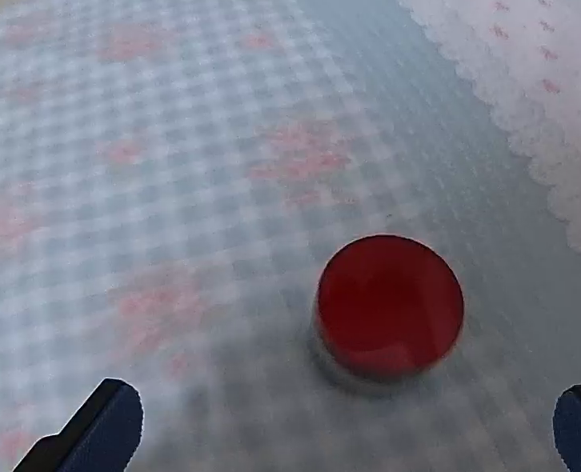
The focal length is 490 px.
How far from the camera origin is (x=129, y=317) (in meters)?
0.21

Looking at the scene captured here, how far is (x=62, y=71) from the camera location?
1.018ft

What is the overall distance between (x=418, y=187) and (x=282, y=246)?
75 millimetres

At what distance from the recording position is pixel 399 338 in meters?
0.17

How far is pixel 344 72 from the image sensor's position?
28.9cm

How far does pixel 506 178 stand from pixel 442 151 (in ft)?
0.12

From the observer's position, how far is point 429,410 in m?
0.18

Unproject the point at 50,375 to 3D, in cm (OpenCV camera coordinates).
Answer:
(-10.9, 6.1, 19.6)

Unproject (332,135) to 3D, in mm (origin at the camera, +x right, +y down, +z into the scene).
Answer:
(22, -54, 261)

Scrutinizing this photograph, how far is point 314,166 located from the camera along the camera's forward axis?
0.25 metres

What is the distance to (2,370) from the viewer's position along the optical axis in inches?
7.76

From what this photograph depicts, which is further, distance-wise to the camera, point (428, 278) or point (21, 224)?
point (21, 224)

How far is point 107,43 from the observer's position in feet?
1.06

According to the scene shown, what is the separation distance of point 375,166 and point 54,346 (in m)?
0.18

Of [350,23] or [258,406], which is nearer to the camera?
[258,406]

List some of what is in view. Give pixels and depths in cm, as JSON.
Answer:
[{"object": "red lid", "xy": [390, 314], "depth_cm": 16.9}]

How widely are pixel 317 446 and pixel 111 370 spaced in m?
0.09

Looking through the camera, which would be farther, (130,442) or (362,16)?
(362,16)
